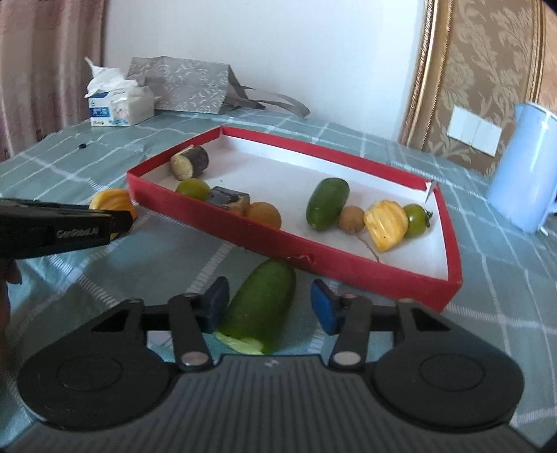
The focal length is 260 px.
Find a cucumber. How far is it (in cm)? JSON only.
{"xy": [329, 197], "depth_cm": 23.7}
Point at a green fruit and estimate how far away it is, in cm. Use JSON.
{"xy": [418, 217], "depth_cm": 22.4}
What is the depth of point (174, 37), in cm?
73.4
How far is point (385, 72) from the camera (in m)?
0.610
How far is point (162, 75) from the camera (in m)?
0.503
